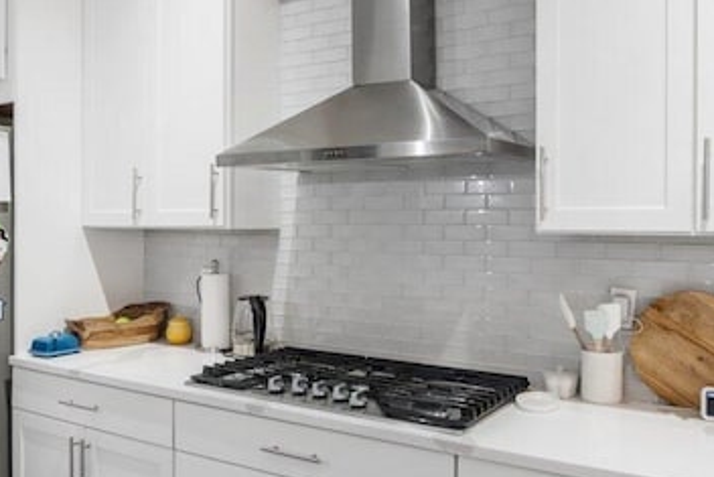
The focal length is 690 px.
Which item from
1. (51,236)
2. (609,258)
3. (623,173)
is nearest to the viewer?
(623,173)

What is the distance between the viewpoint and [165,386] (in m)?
2.25

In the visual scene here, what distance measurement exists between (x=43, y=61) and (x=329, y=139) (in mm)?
1432

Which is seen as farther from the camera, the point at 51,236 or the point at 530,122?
the point at 51,236

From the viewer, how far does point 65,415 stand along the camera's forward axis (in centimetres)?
253

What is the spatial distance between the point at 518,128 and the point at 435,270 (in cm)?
58

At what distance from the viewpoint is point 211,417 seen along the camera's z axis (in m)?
2.14

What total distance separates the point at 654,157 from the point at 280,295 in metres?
1.59

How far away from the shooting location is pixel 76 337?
9.26 feet

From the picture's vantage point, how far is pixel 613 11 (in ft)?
6.11

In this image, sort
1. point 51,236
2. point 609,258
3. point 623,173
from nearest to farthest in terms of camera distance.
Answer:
point 623,173, point 609,258, point 51,236

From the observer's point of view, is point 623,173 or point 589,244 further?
point 589,244

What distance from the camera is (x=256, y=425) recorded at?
6.74ft

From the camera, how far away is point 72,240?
2.96m

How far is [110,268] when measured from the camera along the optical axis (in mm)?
3139

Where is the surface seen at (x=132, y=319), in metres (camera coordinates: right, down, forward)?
(-0.99, 0.36, 3.04)

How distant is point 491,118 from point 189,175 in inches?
45.9

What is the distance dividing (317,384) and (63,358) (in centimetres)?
121

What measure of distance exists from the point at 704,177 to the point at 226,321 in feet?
6.26

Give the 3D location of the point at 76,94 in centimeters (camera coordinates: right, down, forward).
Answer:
(-121, -62, 296)

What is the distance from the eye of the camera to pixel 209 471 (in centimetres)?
215

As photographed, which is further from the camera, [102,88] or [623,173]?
[102,88]

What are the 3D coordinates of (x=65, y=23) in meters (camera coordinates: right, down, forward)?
(-1.23, -0.91, 2.91)
